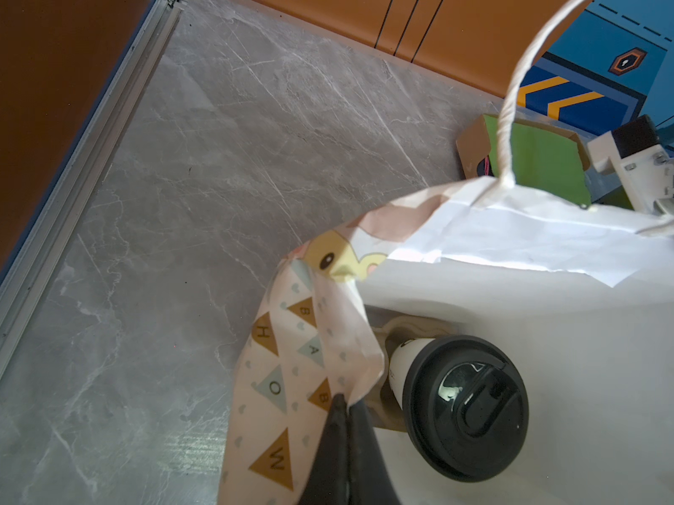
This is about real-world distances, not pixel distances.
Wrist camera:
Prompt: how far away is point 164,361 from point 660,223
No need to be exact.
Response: 35 cm

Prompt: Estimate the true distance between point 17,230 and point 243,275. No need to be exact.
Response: 24 cm

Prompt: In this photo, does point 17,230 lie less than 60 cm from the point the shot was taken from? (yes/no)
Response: Yes

